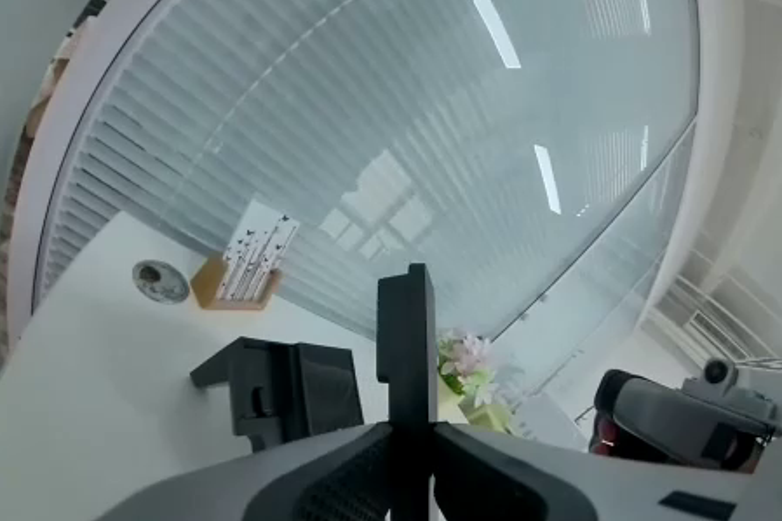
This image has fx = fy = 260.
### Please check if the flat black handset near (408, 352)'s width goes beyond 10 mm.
Yes.

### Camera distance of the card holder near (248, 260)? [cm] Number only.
29.1

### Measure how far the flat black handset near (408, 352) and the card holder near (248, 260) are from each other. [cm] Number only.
27.4

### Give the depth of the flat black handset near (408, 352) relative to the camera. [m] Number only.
0.113

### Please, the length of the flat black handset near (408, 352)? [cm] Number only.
6.7

